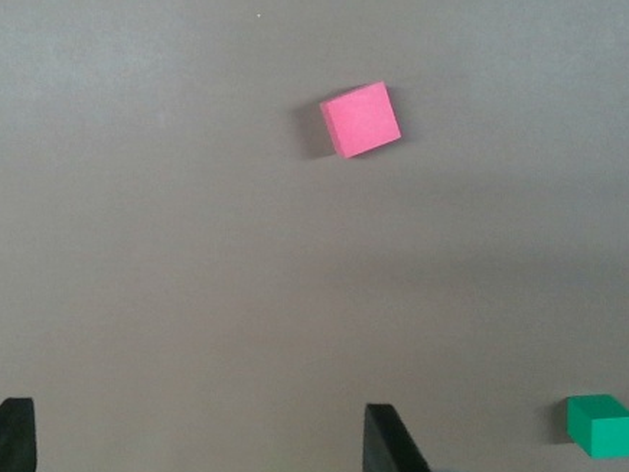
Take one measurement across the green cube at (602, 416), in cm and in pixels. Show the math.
Actual span ≈ 7.0 cm
Endpoints: (602, 394), (602, 456)
Span in pixels = 456 − 394 = 62 px
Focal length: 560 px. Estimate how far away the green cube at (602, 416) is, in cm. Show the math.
Depth = focal length × actual span ÷ span in pixels = 560 × 7.0 ÷ 62 = 63.2 cm
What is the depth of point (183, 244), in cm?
64.9
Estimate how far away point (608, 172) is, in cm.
61.1
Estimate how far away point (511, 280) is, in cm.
64.1
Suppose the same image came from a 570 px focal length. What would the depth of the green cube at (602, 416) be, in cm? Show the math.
Depth = focal length × actual span ÷ span in pixels = 570 × 7.0 ÷ 62 = 64.4 cm
